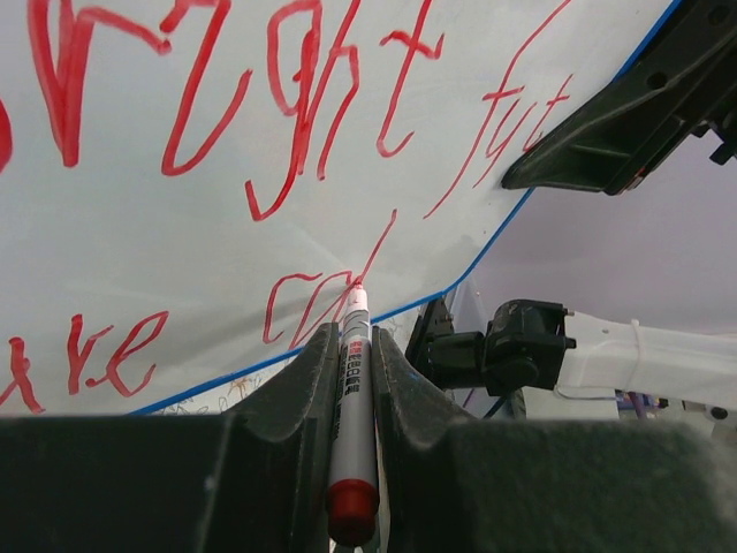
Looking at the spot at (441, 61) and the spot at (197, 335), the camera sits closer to the spot at (441, 61).
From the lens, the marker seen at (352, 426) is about 95 millimetres away.
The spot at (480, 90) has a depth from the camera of 154 millimetres.
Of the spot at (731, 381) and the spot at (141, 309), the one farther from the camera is the spot at (731, 381).
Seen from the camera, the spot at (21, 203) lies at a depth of 85 millimetres.
